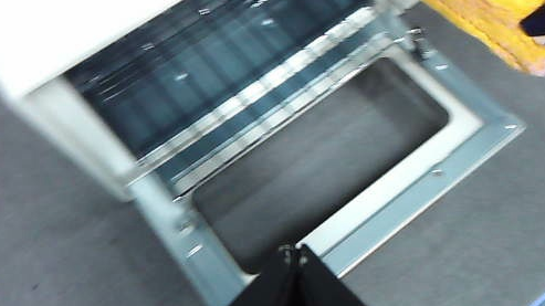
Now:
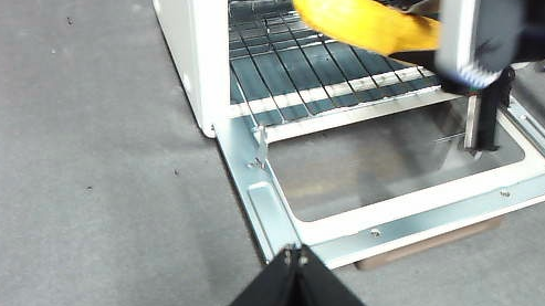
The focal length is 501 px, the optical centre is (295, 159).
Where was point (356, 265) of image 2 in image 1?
hidden
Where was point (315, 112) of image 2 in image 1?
[230, 134]
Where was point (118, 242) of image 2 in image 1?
out of view
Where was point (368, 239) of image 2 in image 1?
hidden
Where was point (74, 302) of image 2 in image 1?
out of view
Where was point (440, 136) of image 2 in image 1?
[366, 102]
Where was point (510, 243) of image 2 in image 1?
[455, 207]
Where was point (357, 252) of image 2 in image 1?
hidden
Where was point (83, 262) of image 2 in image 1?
out of view
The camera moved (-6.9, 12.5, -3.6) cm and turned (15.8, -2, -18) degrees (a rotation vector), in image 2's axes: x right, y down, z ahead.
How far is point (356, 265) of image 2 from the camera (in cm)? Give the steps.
Same point in image 1: hidden, so can't triangulate
Estimated depth ~ 40.6 cm
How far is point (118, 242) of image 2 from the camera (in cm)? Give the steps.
Same point in image 1: out of view, so can't triangulate
Estimated depth ~ 40.2 cm
